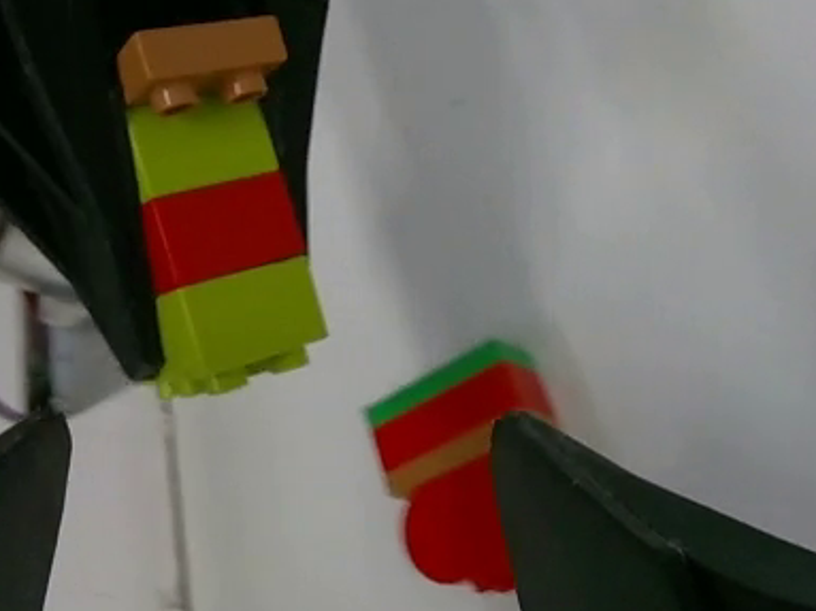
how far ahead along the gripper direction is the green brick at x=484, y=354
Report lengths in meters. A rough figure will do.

That'd be 0.11 m.

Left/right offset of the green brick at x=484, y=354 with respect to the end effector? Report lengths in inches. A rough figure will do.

3 in right to line up with the green brick at x=484, y=354.

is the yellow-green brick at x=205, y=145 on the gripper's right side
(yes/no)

No

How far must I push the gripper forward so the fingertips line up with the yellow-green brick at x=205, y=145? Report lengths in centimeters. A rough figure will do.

Around 6 cm forward.

